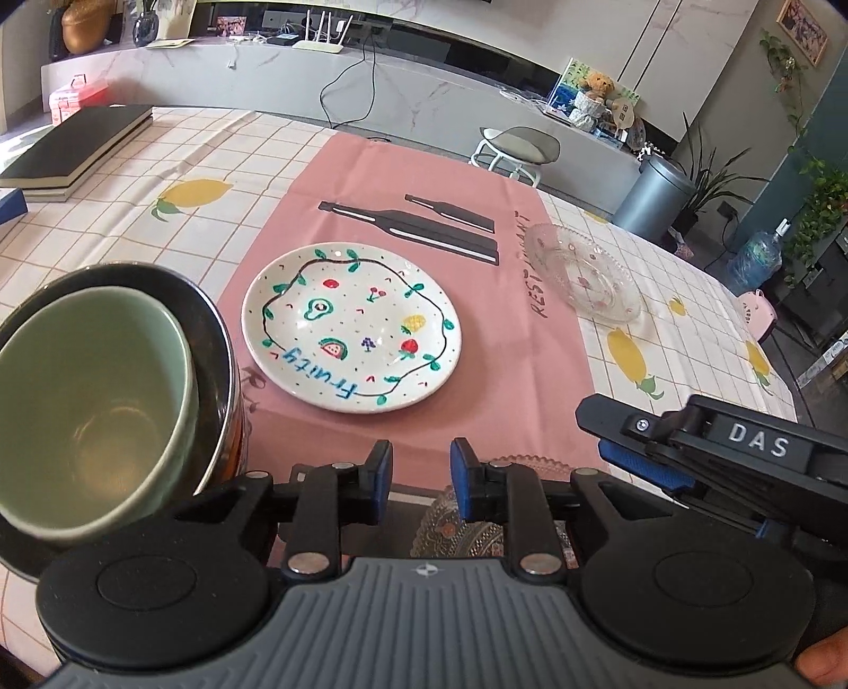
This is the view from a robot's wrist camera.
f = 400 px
the dark metal bowl seen at [216, 455] to the green bowl seen at [98, 386] dist - 0.084 m.
the pink cloth seen at [517, 386] camera range - 0.272 m.
the white plate seen at [351, 328] width, estimated - 0.143 m.
